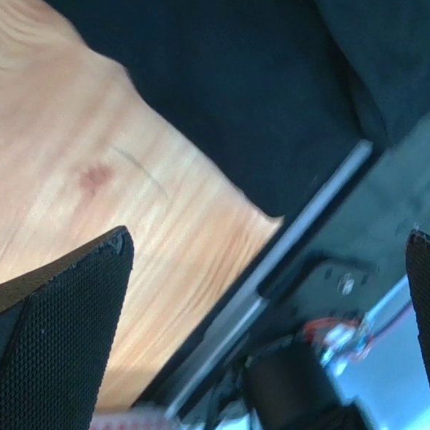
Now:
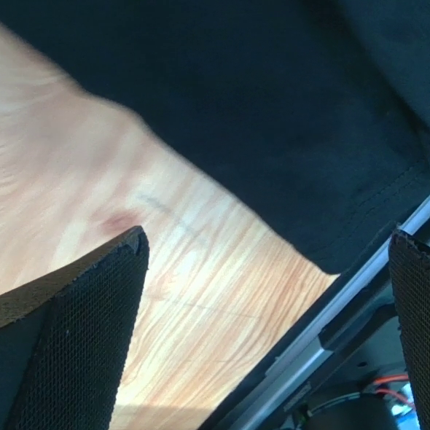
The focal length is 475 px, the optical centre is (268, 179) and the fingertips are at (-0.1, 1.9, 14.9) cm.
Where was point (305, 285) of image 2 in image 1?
[250, 236]
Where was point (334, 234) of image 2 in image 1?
[280, 187]
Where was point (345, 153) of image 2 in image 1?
[293, 110]
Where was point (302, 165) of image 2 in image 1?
[259, 120]
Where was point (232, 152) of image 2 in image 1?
[203, 107]
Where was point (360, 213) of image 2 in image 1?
[301, 167]
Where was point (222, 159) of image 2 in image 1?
[195, 113]
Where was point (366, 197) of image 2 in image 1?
[306, 151]
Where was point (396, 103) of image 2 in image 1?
[332, 66]
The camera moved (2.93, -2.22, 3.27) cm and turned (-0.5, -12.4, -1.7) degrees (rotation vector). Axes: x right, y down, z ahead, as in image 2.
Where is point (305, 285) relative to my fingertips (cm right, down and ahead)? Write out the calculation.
Same point in image 1: (250, 236)
Lens distortion: small
With the camera's turn undone = (250, 236) rotated by (0.5, 12.4, 1.7) degrees = (352, 234)
Shift in y = 234 - 285 = -51 px
Pixels from centre = 234 - 179 = 55 px
Depth = (focal length × move down - pixels from centre × move ahead) / shift = (475 × (-2.22) - 55 × 3.27) / (-51) = (-1054.5 - 179.85) / (-51) = -1234.35 / (-51) = 24.2 cm
Right of the camera = (x - centre x) × depth / focal length = (305 - 268) × 24.2 / 475 = 1.9 cm
Down from the camera = (y - centre y) × depth / focal length = (285 - 179) × 24.2 / 475 = 5.4 cm
Offset = (right, down, depth) - fingertips = (1.9, 5.4, 24.2) - (-0.1, 1.9, 14.9) = (2.0, 3.5, 9.3) cm
Is that point where the fingertips would close? no
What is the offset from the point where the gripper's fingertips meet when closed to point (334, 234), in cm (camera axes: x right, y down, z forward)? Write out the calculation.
Same point in image 1: (280, 187)
Lens distortion: small
With the camera's turn undone = (280, 187) rotated by (0.5, 12.4, 1.7) degrees = (385, 185)
Shift in x = 385 - 334 = 51 px
Pixels from centre = 385 - 268 = 117 px
Depth = (focal length × move right - pixels from centre × move ahead) / shift = (475 × 2.93 - 117 × 3.27) / 51 = (1391.75 - 382.59) / 51 = 1009.16 / 51 = 19.8 cm
Right of the camera = (x - centre x) × depth / focal length = (334 - 268) × 19.8 / 475 = 2.8 cm
Down from the camera = (y - centre y) × depth / focal length = (234 - 179) × 19.8 / 475 = 2.3 cm
Offset = (right, down, depth) - fingertips = (2.8, 2.3, 19.8) - (-0.1, 1.9, 14.9) = (2.9, 0.4, 4.9) cm
Is that point where the fingertips would close? no
